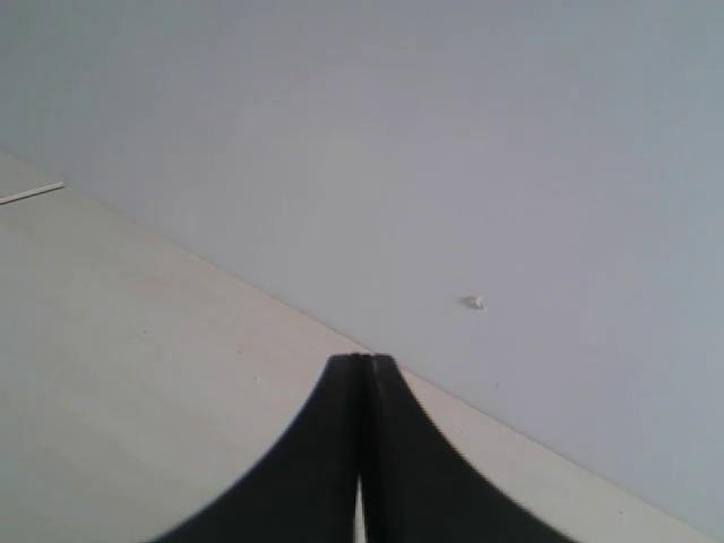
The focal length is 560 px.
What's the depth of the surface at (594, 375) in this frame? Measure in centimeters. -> approximately 66.3 cm
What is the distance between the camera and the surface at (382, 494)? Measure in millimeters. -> approximately 71 mm
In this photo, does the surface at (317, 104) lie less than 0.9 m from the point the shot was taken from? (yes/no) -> yes
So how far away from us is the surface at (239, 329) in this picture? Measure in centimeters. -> approximately 60.0 cm
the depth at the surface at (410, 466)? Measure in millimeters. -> approximately 75 mm
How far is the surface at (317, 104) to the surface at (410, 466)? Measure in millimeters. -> approximately 556 mm
